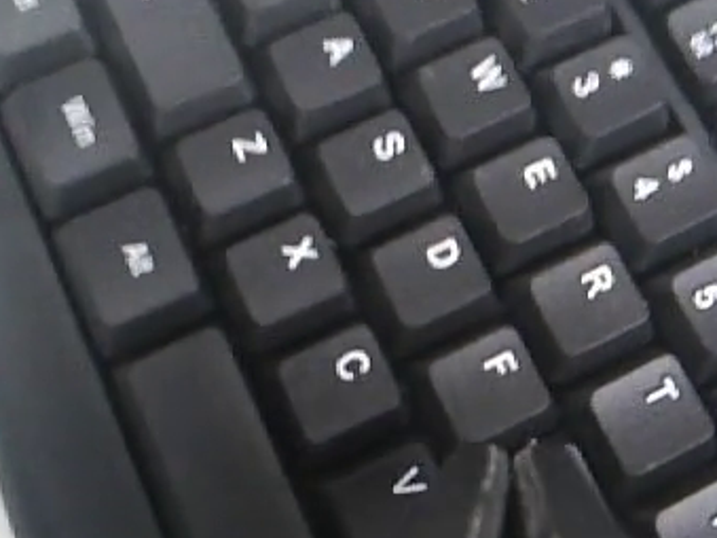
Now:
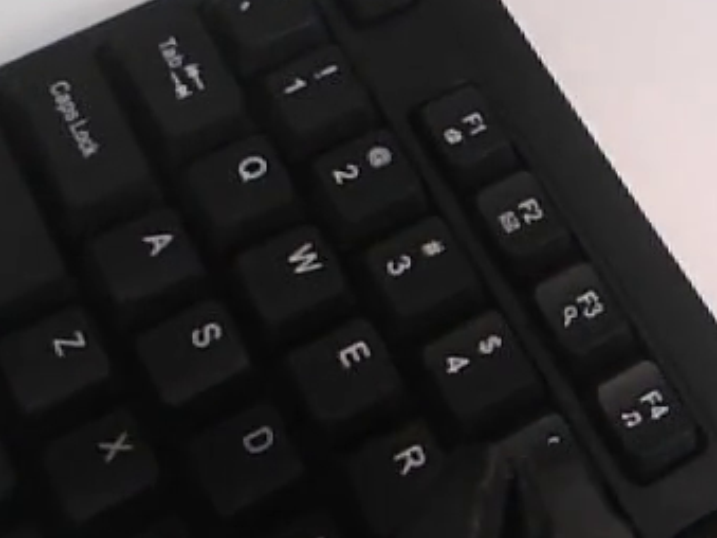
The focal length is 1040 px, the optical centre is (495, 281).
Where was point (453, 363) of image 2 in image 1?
[642, 187]
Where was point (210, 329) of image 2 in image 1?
[392, 141]
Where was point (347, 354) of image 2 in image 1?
[533, 173]
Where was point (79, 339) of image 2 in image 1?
[260, 144]
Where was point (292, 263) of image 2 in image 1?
[475, 78]
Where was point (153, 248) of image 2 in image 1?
[333, 55]
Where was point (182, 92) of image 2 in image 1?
out of view
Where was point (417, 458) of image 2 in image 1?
[604, 281]
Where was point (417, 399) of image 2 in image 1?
[605, 222]
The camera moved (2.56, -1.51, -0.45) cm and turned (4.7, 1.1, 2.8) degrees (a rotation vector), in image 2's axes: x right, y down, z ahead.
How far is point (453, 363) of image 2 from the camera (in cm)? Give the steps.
In image 1: (642, 187)
Lens distortion: small
Without the rotation = (642, 187) rotated by (-4.7, -1.1, -2.8) degrees = (618, 266)
Parallax in x = 618 - 453 = 165 px
Pixels from centre = 618 - 495 = 123 px
Depth = (focal length × move right - pixels from centre × move ahead) / parallax = (1040 × 2.56 - 123 × (-0.45)) / 165 = (2662.4 - (-55.35)) / 165 = 2717.75 / 165 = 16.5 cm
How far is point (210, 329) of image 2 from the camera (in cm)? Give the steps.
In image 1: (392, 141)
Lens distortion: small
Without the rotation = (392, 141) rotated by (-4.7, -1.1, -2.8) degrees = (368, 233)
Parallax in x = 368 - 210 = 158 px
Pixels from centre = 368 - 495 = -127 px
Depth = (focal length × move right - pixels from centre × move ahead) / parallax = (1040 × 2.56 - (-127) × (-0.45)) / 158 = (2662.4 - 57.15) / 158 = 2605.25 / 158 = 16.5 cm
